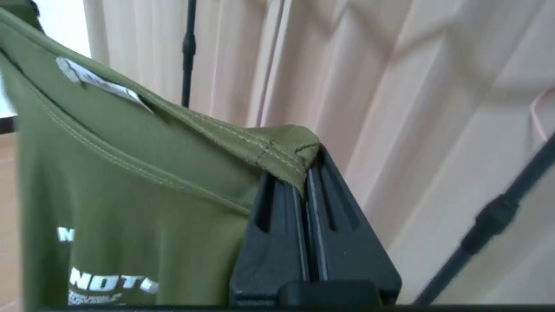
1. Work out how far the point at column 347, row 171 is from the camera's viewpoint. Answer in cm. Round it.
I'd say 71 cm.
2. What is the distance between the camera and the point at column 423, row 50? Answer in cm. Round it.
The point at column 423, row 50 sits about 53 cm away.
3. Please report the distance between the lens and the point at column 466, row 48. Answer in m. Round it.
0.48 m, roughly.
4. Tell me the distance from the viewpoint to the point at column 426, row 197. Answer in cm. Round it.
The point at column 426, row 197 sits about 61 cm away.
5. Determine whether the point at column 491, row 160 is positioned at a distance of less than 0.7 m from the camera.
yep
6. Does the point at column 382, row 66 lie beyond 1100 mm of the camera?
nope
